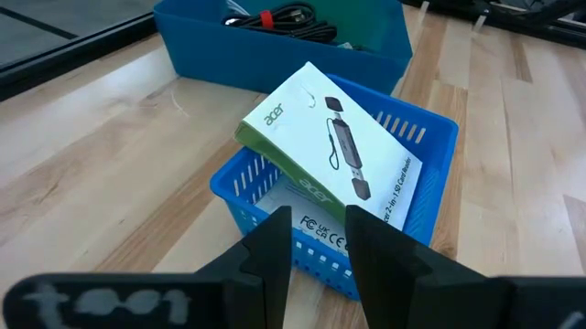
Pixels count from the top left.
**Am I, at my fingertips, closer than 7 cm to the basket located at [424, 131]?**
no

